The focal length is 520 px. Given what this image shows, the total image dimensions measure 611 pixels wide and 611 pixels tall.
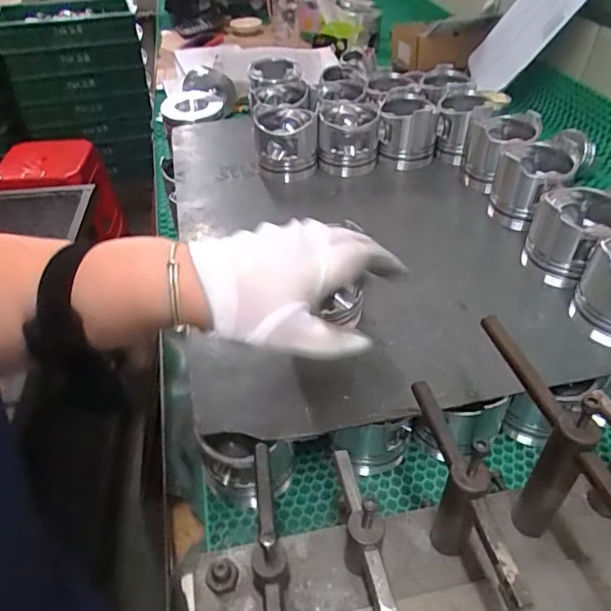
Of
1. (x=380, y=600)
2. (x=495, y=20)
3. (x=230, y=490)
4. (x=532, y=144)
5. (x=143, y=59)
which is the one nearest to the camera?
(x=380, y=600)

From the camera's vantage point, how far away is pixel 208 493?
1.655ft

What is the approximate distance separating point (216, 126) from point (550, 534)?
80.6cm

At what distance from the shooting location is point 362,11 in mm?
1516

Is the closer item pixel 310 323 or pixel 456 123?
pixel 310 323

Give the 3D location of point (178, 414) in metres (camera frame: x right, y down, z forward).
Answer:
(-0.123, 0.106, 0.503)

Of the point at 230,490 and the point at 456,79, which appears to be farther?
the point at 456,79

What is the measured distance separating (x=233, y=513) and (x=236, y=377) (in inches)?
5.14

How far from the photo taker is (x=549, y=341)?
574 mm

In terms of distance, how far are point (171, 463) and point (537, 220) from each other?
52.5 centimetres

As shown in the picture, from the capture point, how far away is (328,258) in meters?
0.339

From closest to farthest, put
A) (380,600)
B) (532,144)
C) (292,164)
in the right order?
(380,600) → (532,144) → (292,164)

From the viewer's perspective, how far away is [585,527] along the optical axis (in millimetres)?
371

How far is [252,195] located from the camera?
32.82 inches

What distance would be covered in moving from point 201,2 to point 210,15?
17.0 centimetres

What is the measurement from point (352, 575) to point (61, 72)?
2571 millimetres

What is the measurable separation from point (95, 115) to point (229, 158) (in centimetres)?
184.4

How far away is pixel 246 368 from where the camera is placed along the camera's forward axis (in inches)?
19.34

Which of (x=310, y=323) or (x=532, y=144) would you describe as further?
(x=532, y=144)

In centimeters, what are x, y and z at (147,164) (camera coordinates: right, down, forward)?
(-66.0, -59.1, 218.0)

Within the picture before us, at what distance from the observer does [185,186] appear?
860 mm

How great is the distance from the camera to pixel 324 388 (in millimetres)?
484

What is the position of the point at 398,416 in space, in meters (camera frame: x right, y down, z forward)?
(0.086, 0.103, 0.483)
